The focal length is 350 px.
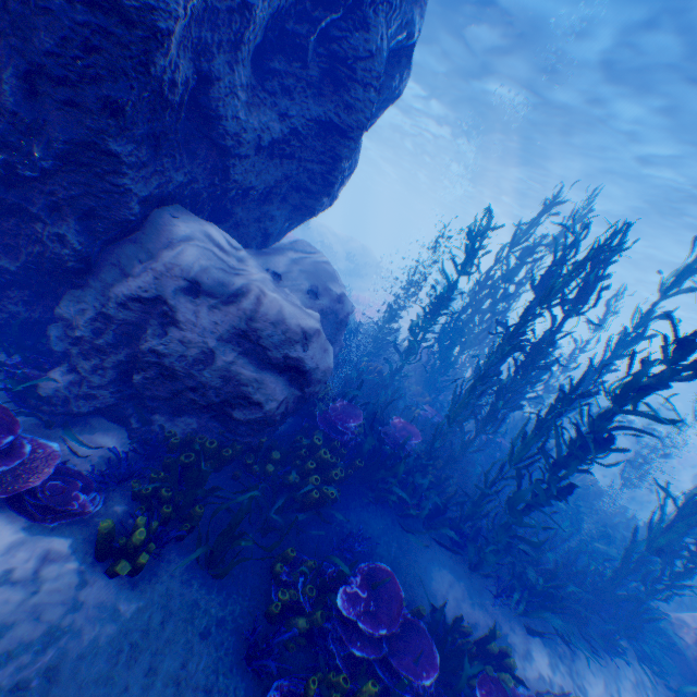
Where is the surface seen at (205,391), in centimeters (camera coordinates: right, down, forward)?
(-201, 60, 490)

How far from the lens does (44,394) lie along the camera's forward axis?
193 inches

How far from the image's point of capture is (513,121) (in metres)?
18.2

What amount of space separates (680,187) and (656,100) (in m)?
5.93

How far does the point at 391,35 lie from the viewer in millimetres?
5953

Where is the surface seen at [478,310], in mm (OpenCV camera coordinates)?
(3909, -1129, 10469)

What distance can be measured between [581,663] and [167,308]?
9.56m

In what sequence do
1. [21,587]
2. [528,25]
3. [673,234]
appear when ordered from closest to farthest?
1. [21,587]
2. [528,25]
3. [673,234]

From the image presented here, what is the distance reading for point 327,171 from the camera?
7.09m

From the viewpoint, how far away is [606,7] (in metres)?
9.71

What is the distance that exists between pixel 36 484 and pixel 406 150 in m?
38.6

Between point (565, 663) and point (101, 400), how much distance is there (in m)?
9.13

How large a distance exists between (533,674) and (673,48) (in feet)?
51.1

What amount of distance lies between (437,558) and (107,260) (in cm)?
739

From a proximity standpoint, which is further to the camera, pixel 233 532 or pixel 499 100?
pixel 499 100

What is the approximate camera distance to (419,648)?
14.5ft

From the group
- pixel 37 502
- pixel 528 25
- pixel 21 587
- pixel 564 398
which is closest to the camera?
pixel 21 587

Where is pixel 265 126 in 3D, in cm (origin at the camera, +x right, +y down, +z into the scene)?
(-137, -365, 574)

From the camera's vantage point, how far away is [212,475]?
5.56 meters

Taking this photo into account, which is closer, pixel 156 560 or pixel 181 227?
pixel 156 560

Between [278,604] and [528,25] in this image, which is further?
[528,25]

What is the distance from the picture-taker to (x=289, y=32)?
530 centimetres

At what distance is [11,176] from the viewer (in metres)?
3.92
